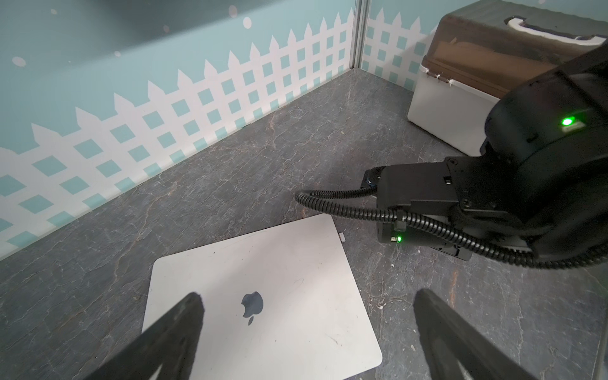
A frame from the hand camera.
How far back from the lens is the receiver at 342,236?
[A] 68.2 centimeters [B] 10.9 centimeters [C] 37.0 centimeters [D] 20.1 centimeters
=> C
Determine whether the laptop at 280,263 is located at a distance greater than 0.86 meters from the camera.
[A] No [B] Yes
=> A
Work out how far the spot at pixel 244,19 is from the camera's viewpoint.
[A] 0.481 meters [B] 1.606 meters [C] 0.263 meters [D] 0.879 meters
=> A
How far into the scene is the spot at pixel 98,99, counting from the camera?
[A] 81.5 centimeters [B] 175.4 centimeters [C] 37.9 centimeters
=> C
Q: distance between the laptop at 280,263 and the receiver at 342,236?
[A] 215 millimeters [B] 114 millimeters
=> B
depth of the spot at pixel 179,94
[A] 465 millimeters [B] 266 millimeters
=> A
